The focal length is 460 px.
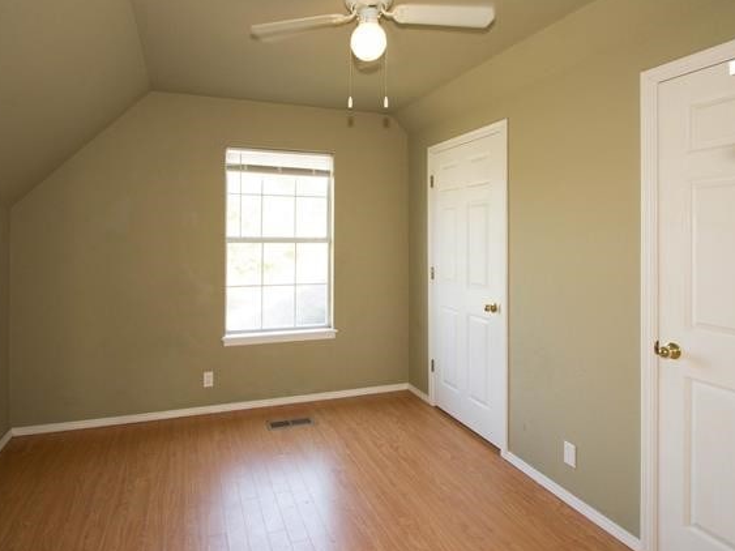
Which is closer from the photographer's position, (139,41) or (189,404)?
(139,41)

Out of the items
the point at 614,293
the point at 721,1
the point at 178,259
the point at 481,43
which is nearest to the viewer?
the point at 721,1

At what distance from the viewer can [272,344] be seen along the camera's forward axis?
3.89 m

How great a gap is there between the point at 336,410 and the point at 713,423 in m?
2.63

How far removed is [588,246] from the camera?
7.92 feet

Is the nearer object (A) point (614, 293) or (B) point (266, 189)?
(A) point (614, 293)

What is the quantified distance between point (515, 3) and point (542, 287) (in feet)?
4.91

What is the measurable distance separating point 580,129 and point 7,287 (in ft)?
12.5

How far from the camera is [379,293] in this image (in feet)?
14.0

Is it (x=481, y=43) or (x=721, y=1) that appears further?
(x=481, y=43)

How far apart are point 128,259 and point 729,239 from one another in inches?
143

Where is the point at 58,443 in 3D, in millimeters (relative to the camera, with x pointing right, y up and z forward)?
(-2168, -1176, 3138)

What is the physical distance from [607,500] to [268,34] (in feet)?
8.82

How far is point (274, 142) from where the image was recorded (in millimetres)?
3845

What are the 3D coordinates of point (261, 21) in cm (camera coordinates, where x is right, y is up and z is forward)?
(-56, 133, 242)

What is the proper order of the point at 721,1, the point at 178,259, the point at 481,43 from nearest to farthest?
the point at 721,1 < the point at 481,43 < the point at 178,259

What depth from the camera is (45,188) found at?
325 centimetres

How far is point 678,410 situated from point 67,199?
3.92 m

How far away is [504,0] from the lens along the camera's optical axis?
2204mm

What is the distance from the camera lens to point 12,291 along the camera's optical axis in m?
3.20

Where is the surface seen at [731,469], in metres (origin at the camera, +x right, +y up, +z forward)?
(1.40, -0.75, 1.79)

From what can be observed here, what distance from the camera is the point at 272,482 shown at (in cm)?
266

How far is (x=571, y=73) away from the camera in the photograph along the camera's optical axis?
251 centimetres
